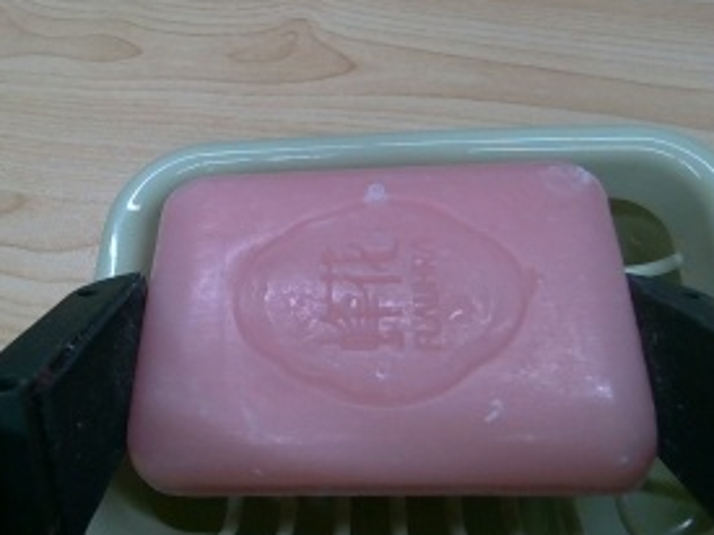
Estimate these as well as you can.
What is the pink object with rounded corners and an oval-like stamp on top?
It is a bar of soap.
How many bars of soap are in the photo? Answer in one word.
One
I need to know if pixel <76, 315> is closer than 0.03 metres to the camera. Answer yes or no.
no
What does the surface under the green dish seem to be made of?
It seems to be made of wood or a wood-look laminate.
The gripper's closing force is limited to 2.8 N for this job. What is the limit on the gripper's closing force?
The closing force is limited to 2.8 N.
